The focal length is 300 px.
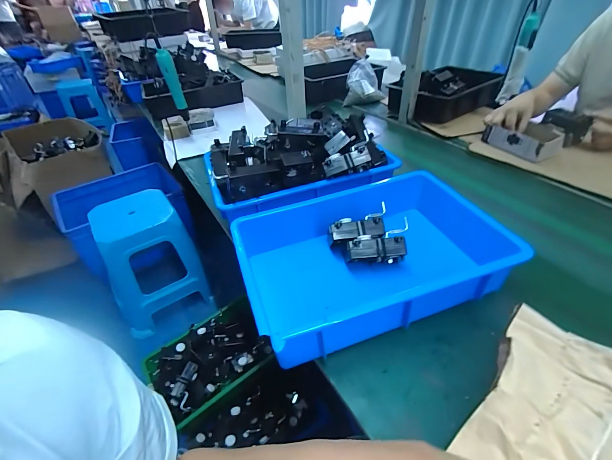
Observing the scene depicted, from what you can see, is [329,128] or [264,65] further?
[264,65]

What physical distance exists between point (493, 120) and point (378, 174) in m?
0.559

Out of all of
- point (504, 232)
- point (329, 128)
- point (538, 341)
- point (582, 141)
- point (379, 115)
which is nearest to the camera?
point (538, 341)

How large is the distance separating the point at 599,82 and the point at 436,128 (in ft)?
1.920

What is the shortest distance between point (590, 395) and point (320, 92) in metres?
1.344

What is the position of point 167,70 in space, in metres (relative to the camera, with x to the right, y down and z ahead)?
(-0.400, -0.462, 0.870)

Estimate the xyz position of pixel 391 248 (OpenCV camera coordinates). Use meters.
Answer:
(0.149, 0.033, 0.523)

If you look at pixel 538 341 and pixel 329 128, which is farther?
pixel 329 128

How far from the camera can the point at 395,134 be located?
1059 mm

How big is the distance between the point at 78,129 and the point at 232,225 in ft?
7.450

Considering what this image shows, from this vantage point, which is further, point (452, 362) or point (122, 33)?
point (122, 33)

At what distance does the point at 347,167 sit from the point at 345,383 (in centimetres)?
40.3

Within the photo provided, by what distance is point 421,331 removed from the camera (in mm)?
460

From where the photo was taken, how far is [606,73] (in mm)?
1021

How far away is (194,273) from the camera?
133.9 centimetres

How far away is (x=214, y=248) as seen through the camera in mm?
1679

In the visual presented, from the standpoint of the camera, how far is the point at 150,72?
147.1 cm

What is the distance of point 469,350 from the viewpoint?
0.438 m

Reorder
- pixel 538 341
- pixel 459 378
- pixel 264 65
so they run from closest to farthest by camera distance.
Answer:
pixel 538 341 < pixel 459 378 < pixel 264 65

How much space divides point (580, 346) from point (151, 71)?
1.804 m

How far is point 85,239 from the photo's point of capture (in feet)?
5.023

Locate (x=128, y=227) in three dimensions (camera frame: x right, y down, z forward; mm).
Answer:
(-680, -11, 1153)

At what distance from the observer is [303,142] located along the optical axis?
2.181 ft
